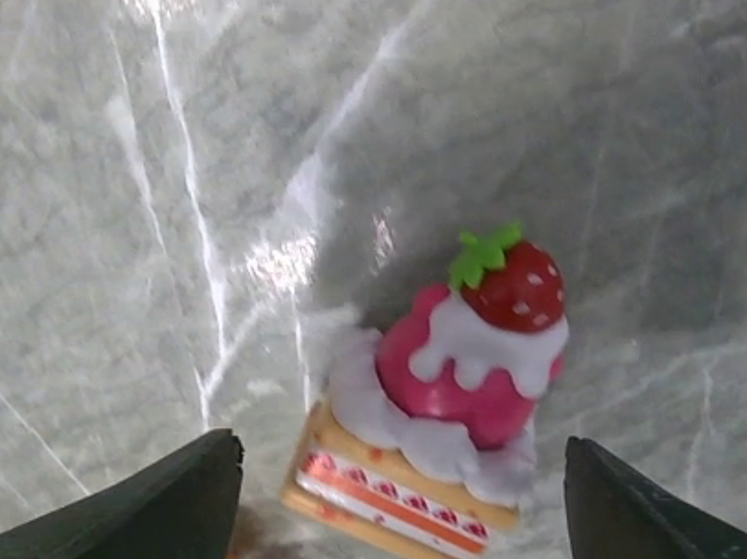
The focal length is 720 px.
- sideways offset the small strawberry-topped cream-cake plastic toy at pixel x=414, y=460 vs gripper
- 0.1 inches to the right
